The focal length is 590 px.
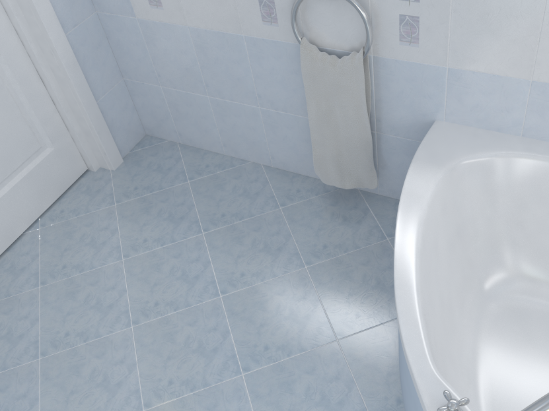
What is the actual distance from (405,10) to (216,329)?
1.23 m

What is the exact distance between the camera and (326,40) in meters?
1.97

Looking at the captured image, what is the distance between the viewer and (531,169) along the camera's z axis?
182cm

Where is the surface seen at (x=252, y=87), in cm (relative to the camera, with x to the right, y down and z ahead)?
(-9, -47, 231)

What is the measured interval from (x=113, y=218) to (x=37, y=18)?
0.85 m

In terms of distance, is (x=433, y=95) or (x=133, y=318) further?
(x=133, y=318)

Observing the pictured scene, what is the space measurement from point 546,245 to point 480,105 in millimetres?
506

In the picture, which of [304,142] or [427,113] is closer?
[427,113]

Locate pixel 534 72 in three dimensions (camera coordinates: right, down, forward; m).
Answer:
(0.76, -0.39, 1.68)

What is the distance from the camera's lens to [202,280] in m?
2.24

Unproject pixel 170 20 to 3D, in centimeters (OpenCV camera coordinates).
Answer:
(-40, -72, 227)

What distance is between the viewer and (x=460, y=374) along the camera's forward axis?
1758 mm

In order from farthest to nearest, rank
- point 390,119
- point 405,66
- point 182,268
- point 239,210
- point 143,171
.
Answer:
1. point 143,171
2. point 239,210
3. point 182,268
4. point 390,119
5. point 405,66

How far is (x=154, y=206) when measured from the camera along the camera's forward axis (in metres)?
2.56

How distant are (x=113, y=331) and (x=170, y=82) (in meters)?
1.07

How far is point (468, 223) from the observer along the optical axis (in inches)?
75.2

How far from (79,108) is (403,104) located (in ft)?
4.52

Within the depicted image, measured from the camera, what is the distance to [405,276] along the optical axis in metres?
1.56

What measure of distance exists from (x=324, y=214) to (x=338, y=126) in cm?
40

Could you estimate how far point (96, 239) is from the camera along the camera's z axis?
97.5 inches

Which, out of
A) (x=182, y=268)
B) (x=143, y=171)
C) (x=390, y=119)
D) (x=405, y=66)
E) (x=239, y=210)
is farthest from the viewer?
(x=143, y=171)

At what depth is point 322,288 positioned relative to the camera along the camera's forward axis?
2126 mm

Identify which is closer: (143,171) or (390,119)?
(390,119)
